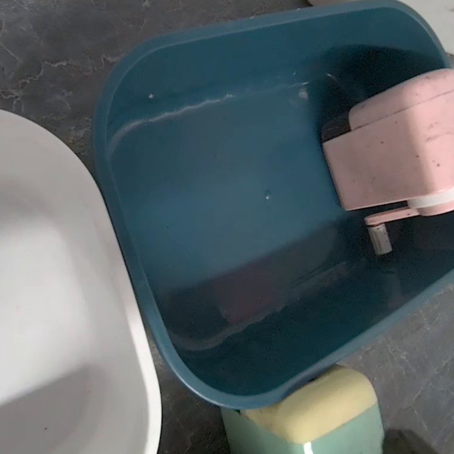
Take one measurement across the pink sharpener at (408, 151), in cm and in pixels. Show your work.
Actual size ≈ 7.8 cm
Edges: (374, 96), (446, 212)
Size in pixels = √((446 − 374)² + (212 − 96)²) = 137 px
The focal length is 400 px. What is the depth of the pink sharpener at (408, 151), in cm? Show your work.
Distance from the camera = focal length × actual size ÷ size in pixels = 400 × 7.8 ÷ 137 = 22.8 cm
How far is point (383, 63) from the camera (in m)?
0.282
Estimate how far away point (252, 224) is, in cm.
26.1
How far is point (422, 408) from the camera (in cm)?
31.2
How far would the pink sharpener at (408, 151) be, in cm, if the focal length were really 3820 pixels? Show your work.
Distance from the camera = focal length × actual size ÷ size in pixels = 3820 × 7.8 ÷ 137 = 217.5 cm
